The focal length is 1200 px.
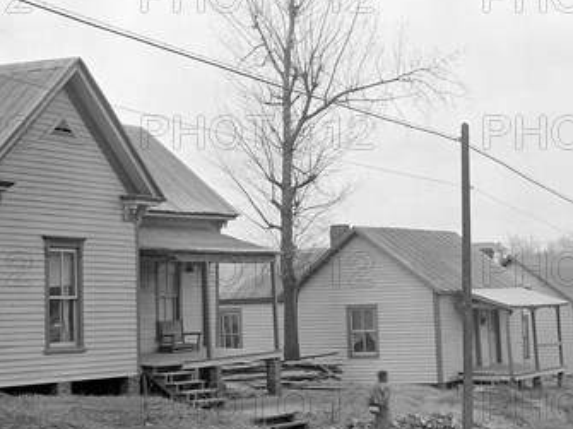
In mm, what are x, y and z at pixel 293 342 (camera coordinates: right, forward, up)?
(210, 36886, -3928)

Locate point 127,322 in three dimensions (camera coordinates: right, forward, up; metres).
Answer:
(-3.22, 24.44, -2.18)

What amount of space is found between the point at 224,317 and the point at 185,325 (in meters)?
15.0

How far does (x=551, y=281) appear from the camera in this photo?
166ft

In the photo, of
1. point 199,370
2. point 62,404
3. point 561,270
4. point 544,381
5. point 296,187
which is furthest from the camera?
point 561,270

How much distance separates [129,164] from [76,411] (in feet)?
21.5

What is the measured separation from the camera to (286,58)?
1379 inches

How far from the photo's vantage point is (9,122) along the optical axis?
71.4 ft

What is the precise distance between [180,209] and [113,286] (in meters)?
5.76

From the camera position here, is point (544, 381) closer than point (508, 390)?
No

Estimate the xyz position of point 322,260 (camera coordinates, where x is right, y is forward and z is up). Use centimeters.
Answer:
(117, 3930, -151)

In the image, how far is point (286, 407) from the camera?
24700mm

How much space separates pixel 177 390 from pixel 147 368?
762 mm

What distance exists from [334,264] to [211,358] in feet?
44.1

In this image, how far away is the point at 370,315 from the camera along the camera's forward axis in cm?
3847

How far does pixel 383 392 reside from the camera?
21.9 meters

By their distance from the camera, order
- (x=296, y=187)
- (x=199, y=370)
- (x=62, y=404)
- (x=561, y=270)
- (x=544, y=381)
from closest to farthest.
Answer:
1. (x=62, y=404)
2. (x=199, y=370)
3. (x=296, y=187)
4. (x=544, y=381)
5. (x=561, y=270)

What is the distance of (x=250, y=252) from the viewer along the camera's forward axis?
27.8 meters

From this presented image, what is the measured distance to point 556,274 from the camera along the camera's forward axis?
51.4m

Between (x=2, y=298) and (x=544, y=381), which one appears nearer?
(x=2, y=298)

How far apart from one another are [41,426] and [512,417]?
17088 millimetres

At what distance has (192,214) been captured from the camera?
29796 millimetres

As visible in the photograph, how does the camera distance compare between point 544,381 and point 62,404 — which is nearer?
point 62,404
